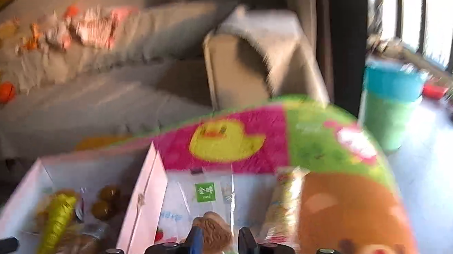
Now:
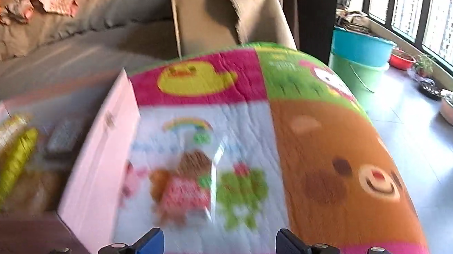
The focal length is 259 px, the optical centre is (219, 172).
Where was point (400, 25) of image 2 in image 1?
[431, 53]
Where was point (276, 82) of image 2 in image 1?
[300, 149]
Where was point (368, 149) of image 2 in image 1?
[380, 225]
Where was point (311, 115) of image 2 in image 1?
[330, 189]
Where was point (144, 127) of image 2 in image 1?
[175, 193]
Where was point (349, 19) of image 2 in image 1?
[381, 49]
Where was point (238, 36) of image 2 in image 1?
[268, 87]
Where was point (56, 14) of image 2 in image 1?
[94, 46]
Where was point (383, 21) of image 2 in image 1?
[415, 50]
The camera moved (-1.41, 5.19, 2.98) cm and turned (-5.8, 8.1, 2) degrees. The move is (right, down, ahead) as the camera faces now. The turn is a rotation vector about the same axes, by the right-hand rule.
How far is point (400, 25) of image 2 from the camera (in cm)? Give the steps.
In image 1: (431, 53)
Lens distortion: too large to triangulate
Estimated depth ~ 210.8 cm
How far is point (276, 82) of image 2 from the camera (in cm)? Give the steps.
In image 1: (300, 149)
Lens distortion: too large to triangulate
Estimated depth ~ 34.5 cm
